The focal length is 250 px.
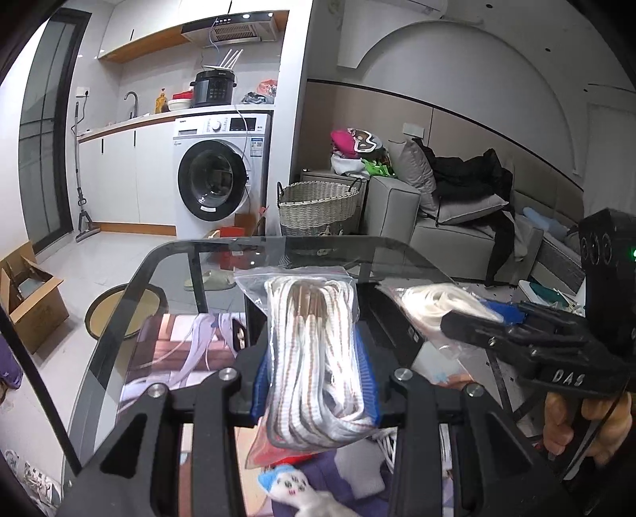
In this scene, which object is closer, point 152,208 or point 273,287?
point 273,287

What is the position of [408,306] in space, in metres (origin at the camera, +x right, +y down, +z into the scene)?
(0.063, 0.028, 0.158)

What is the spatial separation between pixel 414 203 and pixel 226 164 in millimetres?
1052

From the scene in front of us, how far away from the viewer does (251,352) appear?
0.093 metres

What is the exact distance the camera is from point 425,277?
0.532 m

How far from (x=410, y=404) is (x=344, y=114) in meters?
1.940

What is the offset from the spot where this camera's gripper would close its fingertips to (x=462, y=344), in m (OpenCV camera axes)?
(0.096, 0.018, 0.004)

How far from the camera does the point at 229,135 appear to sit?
115.8 cm

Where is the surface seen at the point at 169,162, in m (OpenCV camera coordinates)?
(-0.970, -0.670, 1.297)

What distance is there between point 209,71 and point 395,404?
1.722m

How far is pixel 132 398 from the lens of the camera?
0.183 metres

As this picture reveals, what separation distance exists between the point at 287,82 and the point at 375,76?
0.855 metres

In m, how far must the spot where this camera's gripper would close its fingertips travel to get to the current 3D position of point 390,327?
0.190

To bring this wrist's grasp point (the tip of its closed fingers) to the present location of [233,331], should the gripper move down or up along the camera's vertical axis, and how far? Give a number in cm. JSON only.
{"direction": "down", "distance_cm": 3.3}

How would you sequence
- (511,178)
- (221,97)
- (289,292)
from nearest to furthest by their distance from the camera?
(289,292), (221,97), (511,178)

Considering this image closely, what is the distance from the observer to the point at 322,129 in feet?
5.380

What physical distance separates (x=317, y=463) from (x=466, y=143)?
231.0cm

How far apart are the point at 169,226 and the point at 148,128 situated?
73.8 centimetres

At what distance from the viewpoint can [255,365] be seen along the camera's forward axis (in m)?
0.086

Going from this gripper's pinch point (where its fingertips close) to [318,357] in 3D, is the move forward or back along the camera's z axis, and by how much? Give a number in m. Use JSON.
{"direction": "back", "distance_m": 0.031}

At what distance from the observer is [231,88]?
46.78 inches

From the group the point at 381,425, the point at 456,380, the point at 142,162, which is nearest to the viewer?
the point at 381,425

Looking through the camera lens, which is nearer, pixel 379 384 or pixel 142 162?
pixel 379 384

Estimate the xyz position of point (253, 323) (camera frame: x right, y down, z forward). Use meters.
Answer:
(-0.065, 0.061, 0.240)

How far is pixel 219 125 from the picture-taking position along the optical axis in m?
1.136

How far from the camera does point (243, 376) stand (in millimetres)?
80

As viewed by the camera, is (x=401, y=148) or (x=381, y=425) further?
(x=401, y=148)
